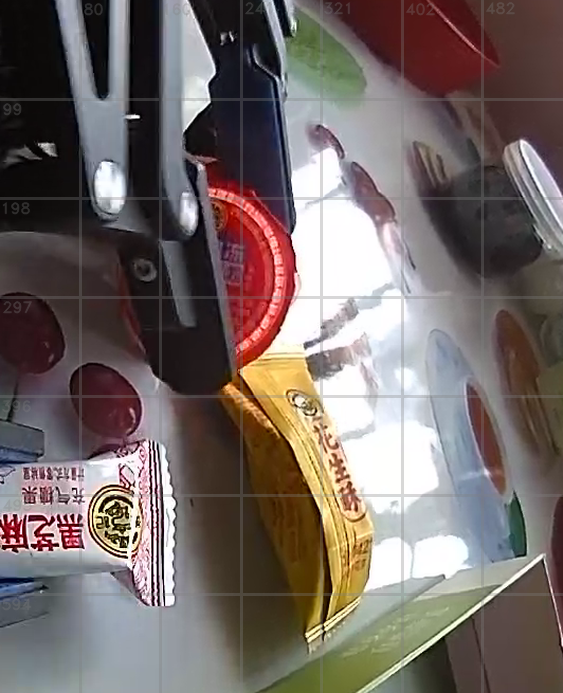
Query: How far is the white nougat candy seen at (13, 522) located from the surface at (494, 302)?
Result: approximately 32.9 cm
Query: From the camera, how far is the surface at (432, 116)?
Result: approximately 44.6 cm
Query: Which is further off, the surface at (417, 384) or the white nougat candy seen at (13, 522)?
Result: the surface at (417, 384)
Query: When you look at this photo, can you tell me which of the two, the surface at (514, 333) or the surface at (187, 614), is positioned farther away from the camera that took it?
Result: the surface at (514, 333)
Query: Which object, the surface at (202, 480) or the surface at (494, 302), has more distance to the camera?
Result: the surface at (494, 302)
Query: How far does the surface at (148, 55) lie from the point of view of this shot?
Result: approximately 9.2 cm
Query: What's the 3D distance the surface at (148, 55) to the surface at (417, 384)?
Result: approximately 19.4 cm
